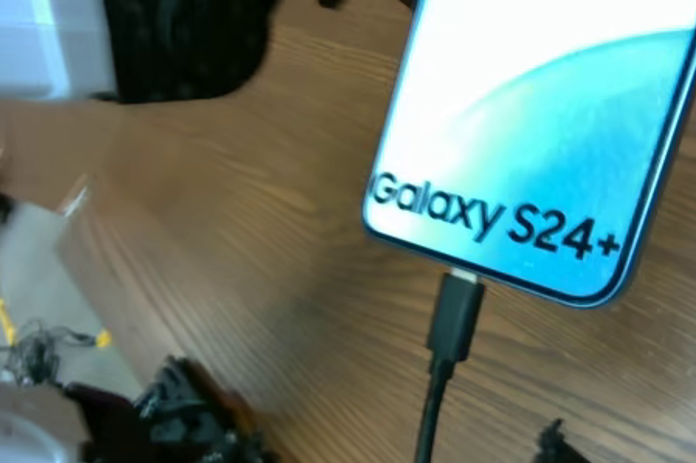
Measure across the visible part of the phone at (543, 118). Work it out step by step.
Real span ≈ 7.0 cm
Edges: (402, 71), (669, 160)
Span in the image = √((669 - 402)² + (160 - 71)²) = 281 px
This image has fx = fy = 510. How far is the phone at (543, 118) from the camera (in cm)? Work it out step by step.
Depth = focal length × real span / span in the image = 510 × 7.0 / 281 = 12.7 cm
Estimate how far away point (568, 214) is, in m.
0.11
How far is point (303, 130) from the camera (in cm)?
52.7
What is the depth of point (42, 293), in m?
2.88
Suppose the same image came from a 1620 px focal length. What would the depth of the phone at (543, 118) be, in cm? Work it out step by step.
Depth = focal length × real span / span in the image = 1620 × 7.0 / 281 = 40.4 cm
